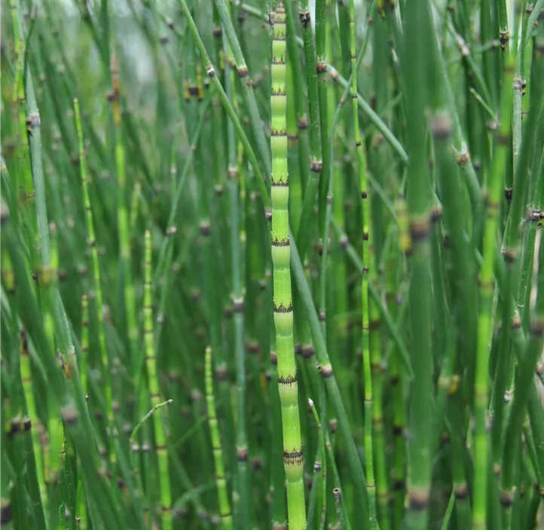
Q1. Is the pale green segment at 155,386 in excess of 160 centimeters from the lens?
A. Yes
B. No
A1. B.

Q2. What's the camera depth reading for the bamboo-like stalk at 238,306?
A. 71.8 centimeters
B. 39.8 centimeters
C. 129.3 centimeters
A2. A.

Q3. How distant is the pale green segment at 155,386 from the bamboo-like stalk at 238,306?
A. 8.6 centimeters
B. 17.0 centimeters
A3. A.

